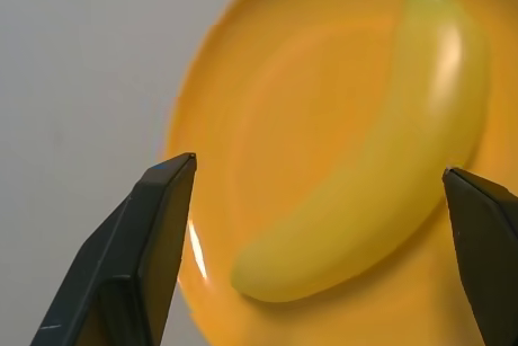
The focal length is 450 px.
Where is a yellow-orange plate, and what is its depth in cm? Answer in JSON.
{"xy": [260, 83], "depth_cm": 21.3}
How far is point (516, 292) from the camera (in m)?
0.086
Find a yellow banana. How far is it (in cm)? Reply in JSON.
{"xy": [384, 162], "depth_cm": 16.1}
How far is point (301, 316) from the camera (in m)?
0.182
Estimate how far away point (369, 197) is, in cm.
16.1
